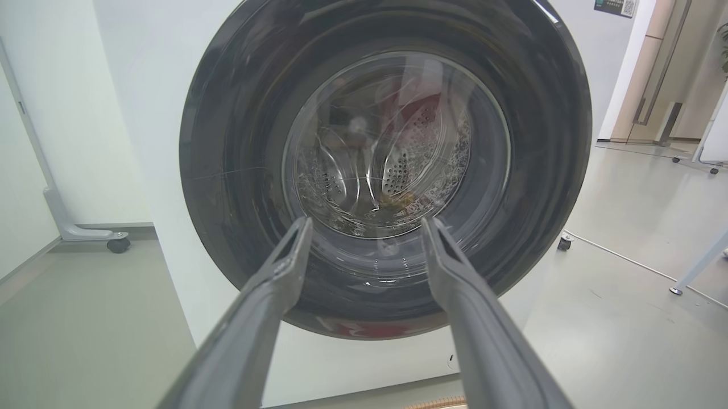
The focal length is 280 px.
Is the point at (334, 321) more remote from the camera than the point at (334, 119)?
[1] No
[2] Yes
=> 2
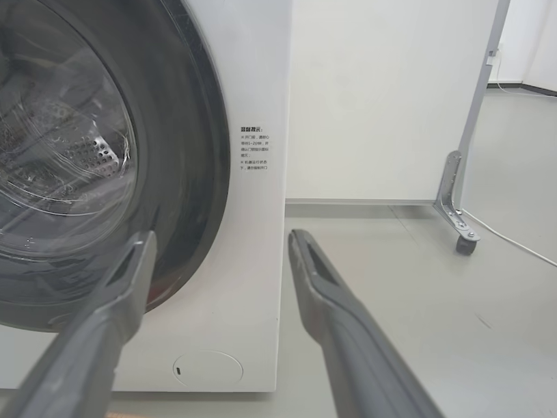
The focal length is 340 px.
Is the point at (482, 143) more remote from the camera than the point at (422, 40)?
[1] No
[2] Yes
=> 2
